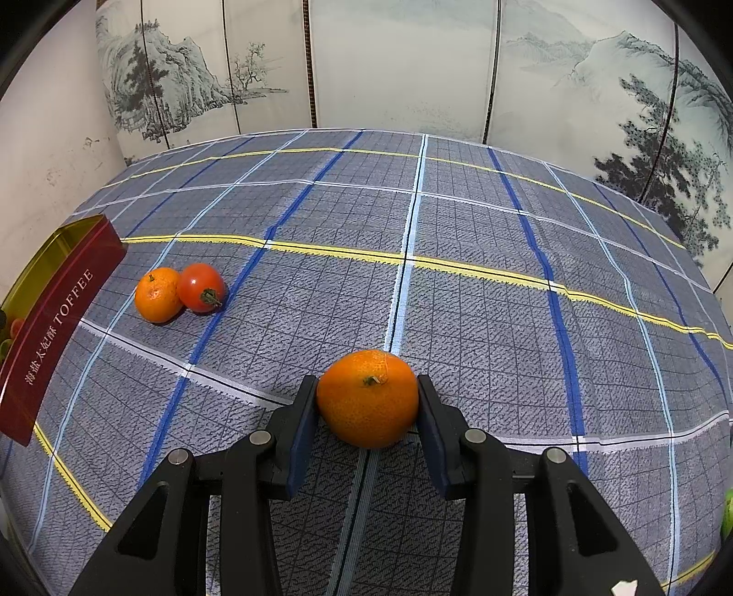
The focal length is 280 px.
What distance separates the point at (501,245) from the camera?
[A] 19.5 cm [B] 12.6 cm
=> [A]
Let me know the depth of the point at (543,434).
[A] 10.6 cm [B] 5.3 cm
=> [A]
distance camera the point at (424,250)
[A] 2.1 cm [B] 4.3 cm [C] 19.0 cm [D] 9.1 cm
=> [C]
